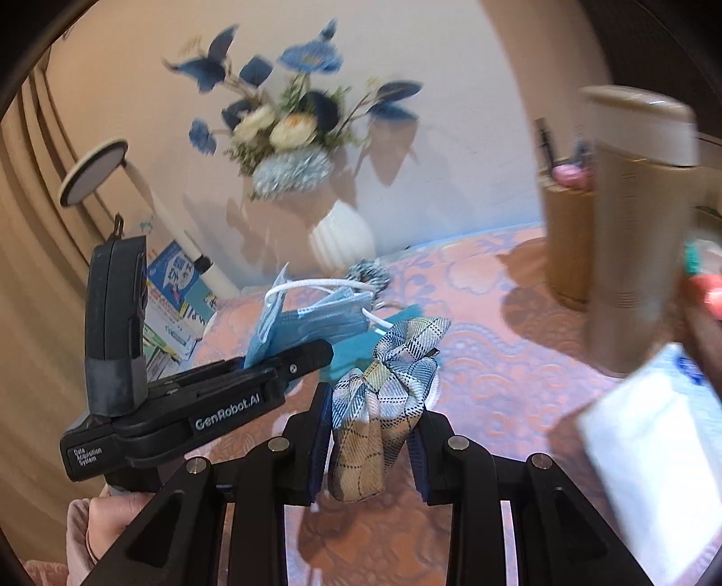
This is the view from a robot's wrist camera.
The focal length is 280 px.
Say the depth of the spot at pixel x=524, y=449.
15.8 cm.
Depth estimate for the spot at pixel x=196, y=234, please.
I'd say 52.4 cm.
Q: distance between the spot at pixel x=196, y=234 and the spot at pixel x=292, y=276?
The distance is about 25.4 cm.
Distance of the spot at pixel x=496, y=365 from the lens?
About 21.7 cm from the camera.
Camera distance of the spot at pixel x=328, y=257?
I'd say 37.1 cm.
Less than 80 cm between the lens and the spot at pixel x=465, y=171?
yes
